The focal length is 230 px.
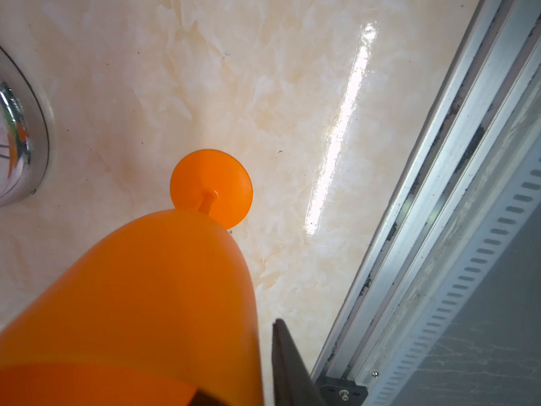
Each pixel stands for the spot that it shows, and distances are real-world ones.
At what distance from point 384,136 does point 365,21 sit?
0.260ft

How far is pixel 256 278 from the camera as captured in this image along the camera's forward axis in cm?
24.7

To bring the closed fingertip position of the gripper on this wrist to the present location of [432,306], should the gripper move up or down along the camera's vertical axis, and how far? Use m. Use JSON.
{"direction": "down", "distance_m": 0.058}

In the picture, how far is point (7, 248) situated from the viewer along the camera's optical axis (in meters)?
0.22

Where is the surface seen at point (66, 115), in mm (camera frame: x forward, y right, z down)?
(172, -166, -67)

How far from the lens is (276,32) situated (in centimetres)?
16.2

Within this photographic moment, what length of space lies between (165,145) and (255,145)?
0.248 feet

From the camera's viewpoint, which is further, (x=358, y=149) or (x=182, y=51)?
(x=358, y=149)

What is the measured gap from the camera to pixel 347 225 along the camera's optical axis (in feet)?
0.75

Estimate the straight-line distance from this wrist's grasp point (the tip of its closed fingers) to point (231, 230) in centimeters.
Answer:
13.5

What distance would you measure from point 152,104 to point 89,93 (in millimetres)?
49

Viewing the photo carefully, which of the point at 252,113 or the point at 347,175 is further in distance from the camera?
the point at 347,175

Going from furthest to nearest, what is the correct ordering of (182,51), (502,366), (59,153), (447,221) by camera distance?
1. (502,366)
2. (447,221)
3. (59,153)
4. (182,51)

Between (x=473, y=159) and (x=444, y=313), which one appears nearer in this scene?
(x=473, y=159)

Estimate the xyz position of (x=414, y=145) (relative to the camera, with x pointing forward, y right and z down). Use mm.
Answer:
(200, 120, -45)

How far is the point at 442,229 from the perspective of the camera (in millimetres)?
234

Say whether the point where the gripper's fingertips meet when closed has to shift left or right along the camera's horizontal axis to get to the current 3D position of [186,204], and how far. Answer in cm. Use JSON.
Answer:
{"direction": "left", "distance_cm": 7.1}

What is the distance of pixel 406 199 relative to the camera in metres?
0.22

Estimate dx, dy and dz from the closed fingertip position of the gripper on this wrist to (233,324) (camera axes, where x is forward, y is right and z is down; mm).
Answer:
(-32, -3, -20)

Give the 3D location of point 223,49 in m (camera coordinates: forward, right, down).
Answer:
(0.163, -0.035, -0.104)

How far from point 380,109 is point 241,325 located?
18.6 cm

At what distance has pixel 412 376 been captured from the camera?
1.045 ft

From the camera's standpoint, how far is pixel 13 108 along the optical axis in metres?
0.15

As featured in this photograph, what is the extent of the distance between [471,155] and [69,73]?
13.05 inches

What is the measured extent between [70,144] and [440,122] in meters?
0.31

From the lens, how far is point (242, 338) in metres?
0.06

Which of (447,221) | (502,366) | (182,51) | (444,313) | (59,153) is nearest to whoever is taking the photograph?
(182,51)
